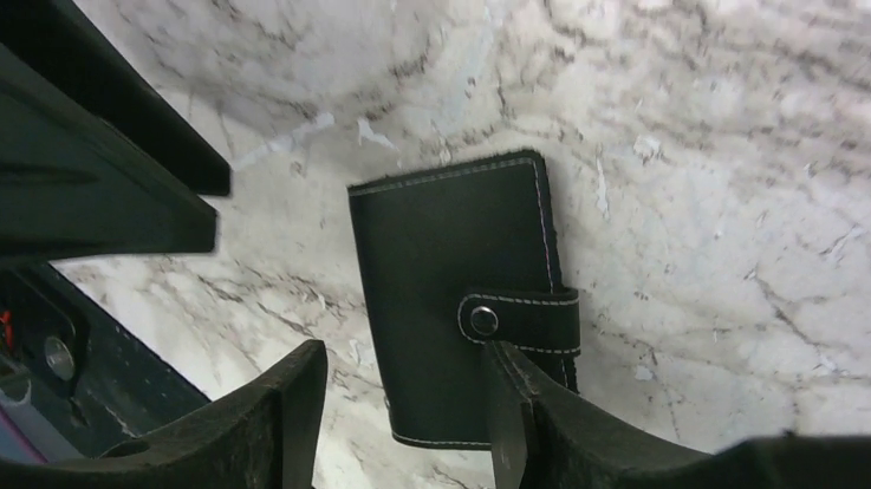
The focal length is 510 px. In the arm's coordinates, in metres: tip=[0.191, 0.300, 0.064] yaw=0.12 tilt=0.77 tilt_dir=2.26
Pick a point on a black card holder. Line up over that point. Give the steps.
Black card holder: pixel (465, 288)
Going straight down, the gripper lands at: (453, 318)
Gap right in the image ≈ 0.002 m
Gap up in the image ≈ 0.010 m
Image right, in the arm's axes = (cos(yaw), sin(yaw)) = (cos(0.12), sin(0.12)) = (0.993, 0.120)
Image up, in the arm's axes = (-sin(yaw), cos(yaw)) = (-0.120, 0.993)
Move = gap right · image right + gap up · image up = 0.002 · (0.993, 0.120) + 0.010 · (-0.120, 0.993) = (0.001, 0.010) m
Target = tip + move = (0.191, 0.300) + (0.001, 0.010) = (0.192, 0.310) m
Length of the move = √(0.001² + 0.010²) = 0.010 m
Lined up to begin with (within 0.02 m)? 0.010 < 0.02, so yes
